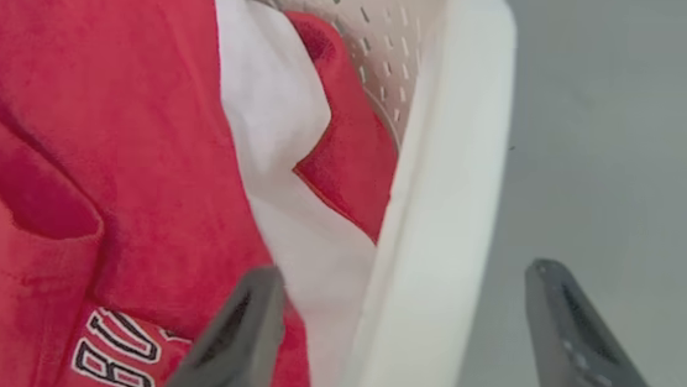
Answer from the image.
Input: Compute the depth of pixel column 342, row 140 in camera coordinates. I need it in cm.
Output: Looks like 18.2cm.
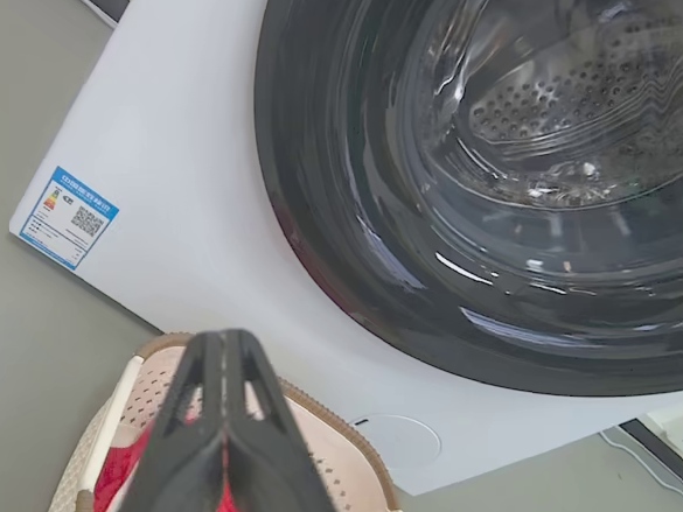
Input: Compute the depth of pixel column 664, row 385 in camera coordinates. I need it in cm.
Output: Looks like 48.8cm.
